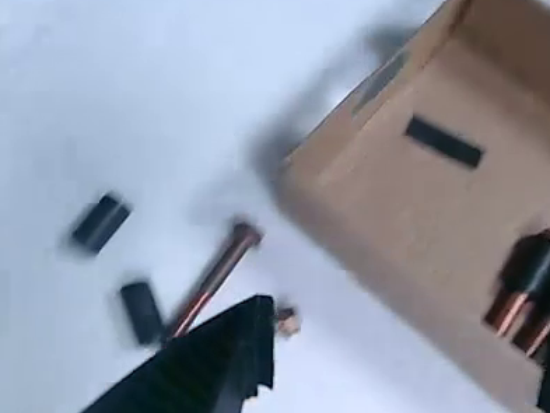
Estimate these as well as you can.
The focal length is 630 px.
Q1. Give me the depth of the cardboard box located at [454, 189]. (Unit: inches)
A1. 15.0 inches

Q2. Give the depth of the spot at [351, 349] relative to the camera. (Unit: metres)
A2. 0.342 metres

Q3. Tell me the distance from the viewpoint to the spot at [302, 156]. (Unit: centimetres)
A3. 32.6 centimetres

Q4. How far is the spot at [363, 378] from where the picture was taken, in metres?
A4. 0.337 metres

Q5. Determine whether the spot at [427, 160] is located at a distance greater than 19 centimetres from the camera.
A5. yes

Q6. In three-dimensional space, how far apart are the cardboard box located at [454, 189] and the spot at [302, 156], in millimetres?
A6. 111 millimetres

